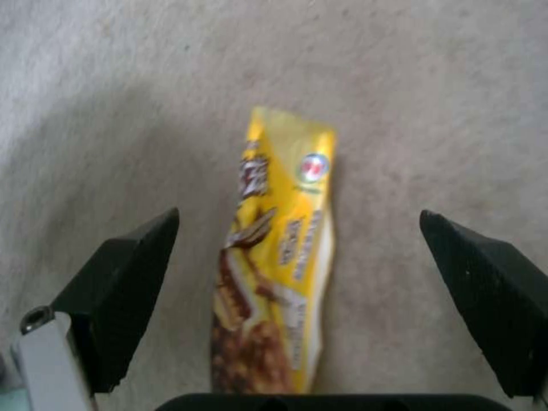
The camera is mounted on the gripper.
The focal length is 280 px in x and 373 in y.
(1) Measure how far the spot at (220,350) and the carpet at pixel (114,85) are from each other.
Solution: About 25.2 cm, straight-line.
(2) Report the depth value at the spot at (309,127).
Solution: I'd say 21.0 cm.
(3) Which of these is closer to the viewer: the spot at (345,327) or the carpet at pixel (114,85)?
Solution: The spot at (345,327), by the look of it.
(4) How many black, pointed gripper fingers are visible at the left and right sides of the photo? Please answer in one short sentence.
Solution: There are two black gripper fingers visible.
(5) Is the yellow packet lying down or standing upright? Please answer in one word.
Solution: Lying
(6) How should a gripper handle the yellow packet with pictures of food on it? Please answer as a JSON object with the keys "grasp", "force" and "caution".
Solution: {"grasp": "close on the long sides near the middle of the packet", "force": "gentle", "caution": "avoid crushing any contents or tearing the wrapper"}
